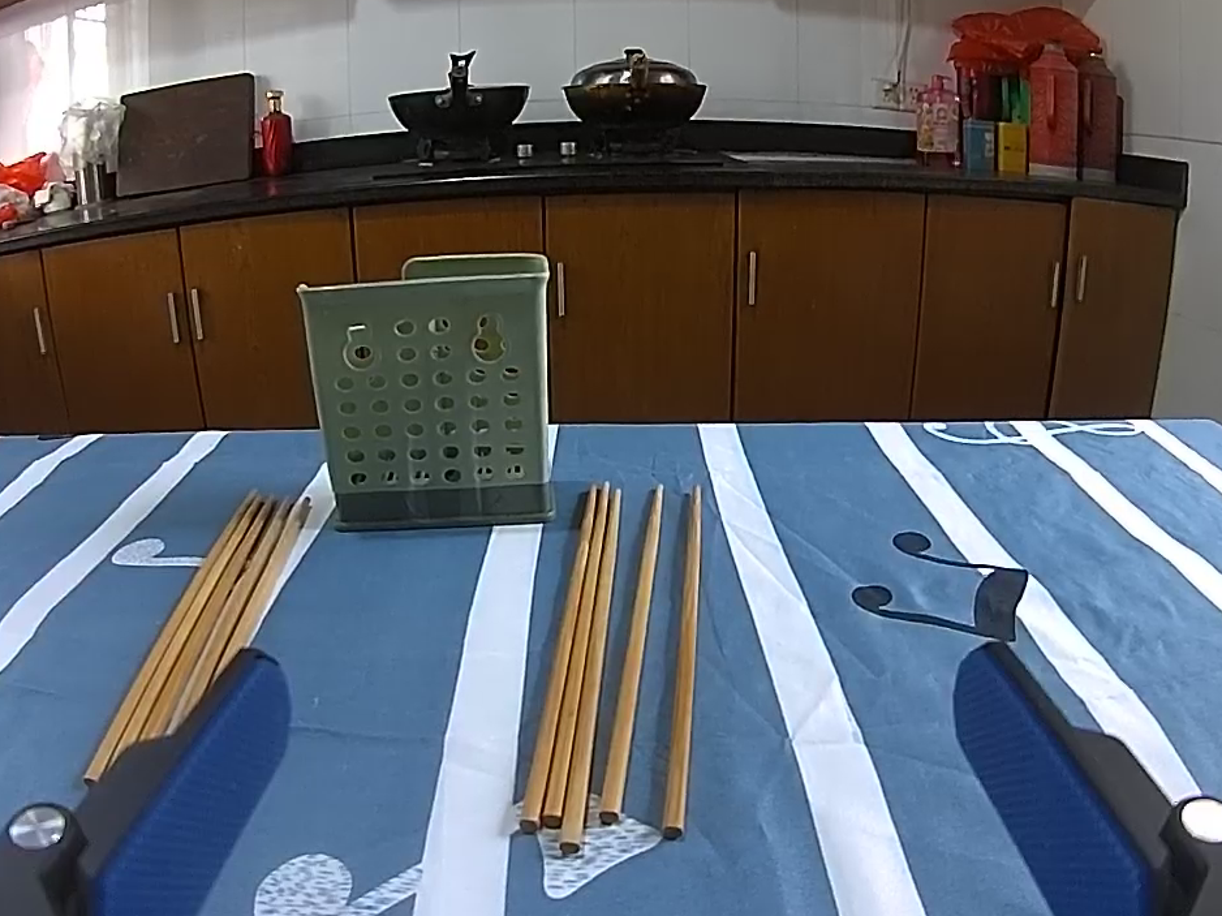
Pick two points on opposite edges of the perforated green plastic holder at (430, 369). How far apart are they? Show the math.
Real size ≈ 12.8 cm
Edge pixels: (315, 396), (546, 387)
Size in pixels = √((546 − 315)² + (396 − 387)²) = 231 px
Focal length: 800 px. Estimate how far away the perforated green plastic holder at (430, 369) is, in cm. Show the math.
Distance from the camera = focal length × real size ÷ size in pixels = 800 × 12.8 ÷ 231 = 44.3 cm
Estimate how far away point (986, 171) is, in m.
1.892
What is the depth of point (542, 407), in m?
0.437
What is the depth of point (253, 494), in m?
0.480
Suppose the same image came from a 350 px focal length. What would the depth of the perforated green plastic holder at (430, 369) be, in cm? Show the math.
Distance from the camera = focal length × real size ÷ size in pixels = 350 × 12.8 ÷ 231 = 19.4 cm
